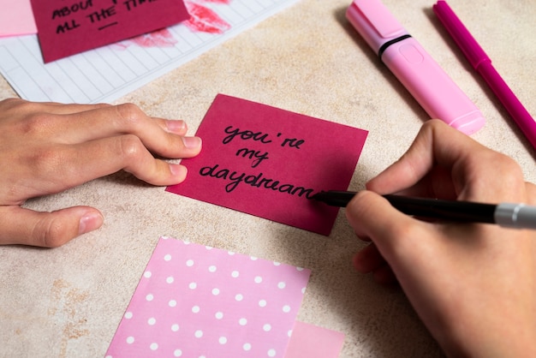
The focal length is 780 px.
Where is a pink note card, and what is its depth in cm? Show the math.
Location: (270, 163)
Endpoints: (183, 159), (353, 171)
Span in pixels = √((353 − 183)² + (171 − 159)²) = 170 px
Physical span ≈ 8.8 cm
Distance = focal length × physical span / span in pixels = 780 × 8.8 / 170 = 40.4 cm
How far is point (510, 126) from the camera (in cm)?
41.8
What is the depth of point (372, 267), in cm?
36.6
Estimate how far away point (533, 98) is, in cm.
42.8
